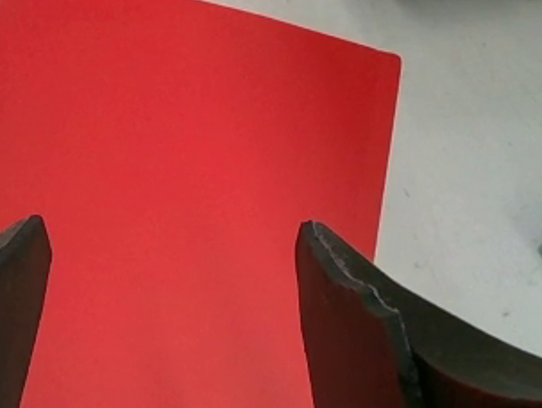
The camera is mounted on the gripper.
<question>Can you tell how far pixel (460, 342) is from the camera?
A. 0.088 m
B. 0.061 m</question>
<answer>A</answer>
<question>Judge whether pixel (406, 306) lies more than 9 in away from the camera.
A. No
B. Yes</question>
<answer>A</answer>
